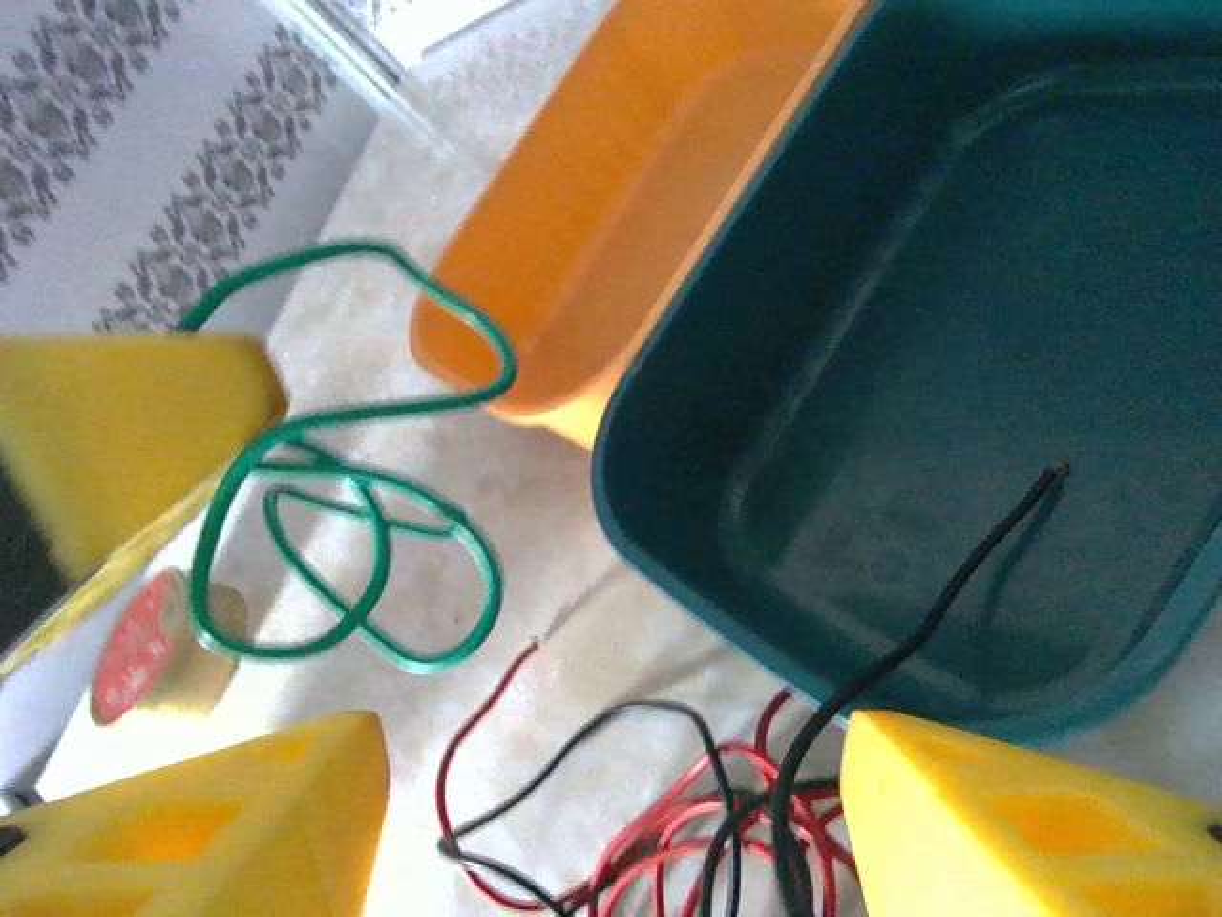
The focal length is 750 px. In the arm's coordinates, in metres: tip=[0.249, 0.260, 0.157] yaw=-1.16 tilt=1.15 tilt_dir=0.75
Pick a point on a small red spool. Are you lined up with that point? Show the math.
Small red spool: pixel (146, 650)
Going straight down, the gripper lands at: (954, 852)
Gap right in the image: about -0.411 m
Gap up in the image: about 0.130 m
Image right, in the arm's axes = (cos(yaw), sin(yaw)) = (cos(-1.16), sin(-1.16)) = (0.399, -0.917)
Image up, in the arm's axes = (-sin(yaw), cos(yaw)) = (0.917, 0.399)
Move = gap right * image right + gap up * image up = -0.411 * (0.399, -0.917) + 0.130 * (0.917, 0.399) = (-0.045, 0.429) m
Target = tip + move = (0.249, 0.260) + (-0.045, 0.429) = (0.204, 0.689) m
Distance to move = sqrt((-0.045)^2 + 0.429^2) = 0.431 m
Lined up (within 0.02 m)? 0.431 >= 0.02, so no
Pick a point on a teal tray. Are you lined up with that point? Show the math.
Teal tray: pixel (669, 516)
Going straight down, the gripper lands at: (954, 852)
Gap right in the image: about -0.061 m
Gap up in the image: about 0.106 m
Image right, in the arm's axes = (cos(yaw), sin(yaw)) = (cos(-1.16), sin(-1.16)) = (0.399, -0.917)
Image up, in the arm's axes = (-sin(yaw), cos(yaw)) = (0.917, 0.399)
Move = gap right * image right + gap up * image up = -0.061 * (0.399, -0.917) + 0.106 * (0.917, 0.399) = (0.073, 0.098) m
Target = tip + move = (0.249, 0.260) + (0.073, 0.098) = (0.322, 0.358) m
Distance to move = sqrt(0.073^2 + 0.098^2) = 0.122 m
Lined up (within 0.02 m)? 0.122 >= 0.02, so no
